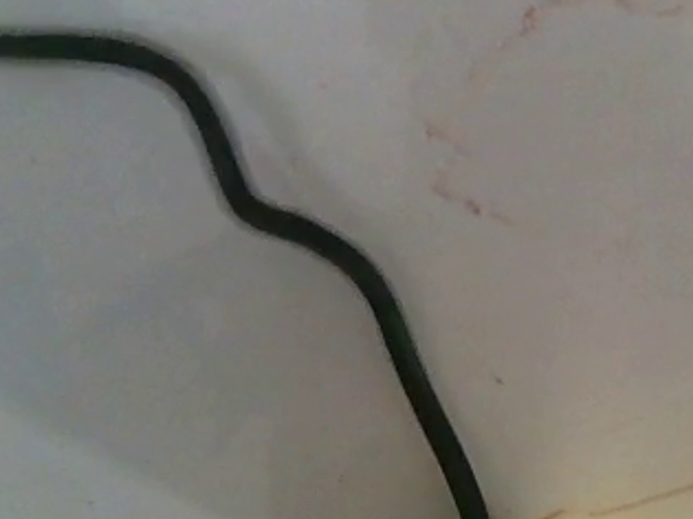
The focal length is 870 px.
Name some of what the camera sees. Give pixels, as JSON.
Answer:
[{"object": "black wire", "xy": [390, 328]}]

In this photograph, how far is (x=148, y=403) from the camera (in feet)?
0.300

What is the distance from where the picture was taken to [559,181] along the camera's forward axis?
3.06 inches

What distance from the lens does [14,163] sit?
8.7 cm

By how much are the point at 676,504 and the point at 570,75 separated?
0.147ft

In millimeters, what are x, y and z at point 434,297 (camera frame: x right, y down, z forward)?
(9, 4, 83)

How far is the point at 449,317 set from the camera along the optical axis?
0.083 meters

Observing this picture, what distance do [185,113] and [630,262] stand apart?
0.142ft

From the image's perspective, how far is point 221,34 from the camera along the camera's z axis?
80 mm

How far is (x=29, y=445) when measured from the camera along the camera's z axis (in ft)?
0.312

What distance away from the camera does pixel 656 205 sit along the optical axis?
0.077m

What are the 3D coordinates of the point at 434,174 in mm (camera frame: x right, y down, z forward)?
(8, -8, 80)

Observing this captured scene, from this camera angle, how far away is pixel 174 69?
8.1cm
